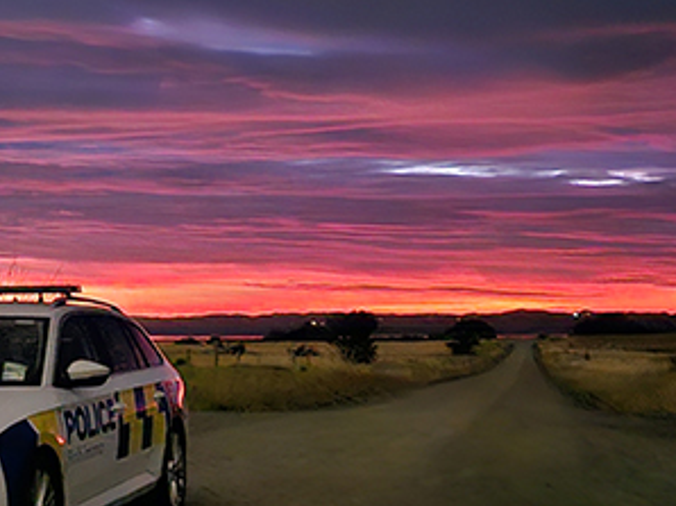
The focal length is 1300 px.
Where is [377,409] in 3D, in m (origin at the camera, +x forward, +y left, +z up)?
(25.62, -0.78, -3.09)

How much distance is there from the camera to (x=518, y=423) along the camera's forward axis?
22.4 m

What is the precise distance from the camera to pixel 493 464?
1478cm

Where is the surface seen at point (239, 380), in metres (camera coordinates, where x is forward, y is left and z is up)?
(27.89, 2.13, -2.75)

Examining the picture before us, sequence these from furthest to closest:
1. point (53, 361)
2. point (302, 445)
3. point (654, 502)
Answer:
point (302, 445), point (654, 502), point (53, 361)

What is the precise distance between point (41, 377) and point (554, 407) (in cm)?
2192

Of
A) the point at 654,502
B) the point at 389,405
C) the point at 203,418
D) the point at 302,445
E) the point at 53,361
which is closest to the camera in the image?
the point at 53,361

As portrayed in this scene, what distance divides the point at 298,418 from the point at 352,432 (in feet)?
10.8

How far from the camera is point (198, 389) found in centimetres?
2679

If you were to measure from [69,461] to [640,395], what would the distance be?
28.5 metres

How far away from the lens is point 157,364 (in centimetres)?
1072

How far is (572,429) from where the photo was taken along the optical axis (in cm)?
2089

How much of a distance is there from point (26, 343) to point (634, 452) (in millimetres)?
10318

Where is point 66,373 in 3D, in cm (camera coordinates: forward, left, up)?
(814, 173, -77)

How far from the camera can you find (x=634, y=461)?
1560 cm

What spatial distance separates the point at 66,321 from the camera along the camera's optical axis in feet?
29.1

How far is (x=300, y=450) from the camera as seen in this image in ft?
52.2

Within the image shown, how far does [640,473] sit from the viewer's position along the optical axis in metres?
14.3

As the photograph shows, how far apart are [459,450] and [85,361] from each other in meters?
9.11

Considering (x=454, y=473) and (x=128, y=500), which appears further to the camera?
(x=454, y=473)

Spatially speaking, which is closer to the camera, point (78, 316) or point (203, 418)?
point (78, 316)

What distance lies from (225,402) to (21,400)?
17.8 m

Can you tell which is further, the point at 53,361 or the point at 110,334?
the point at 110,334
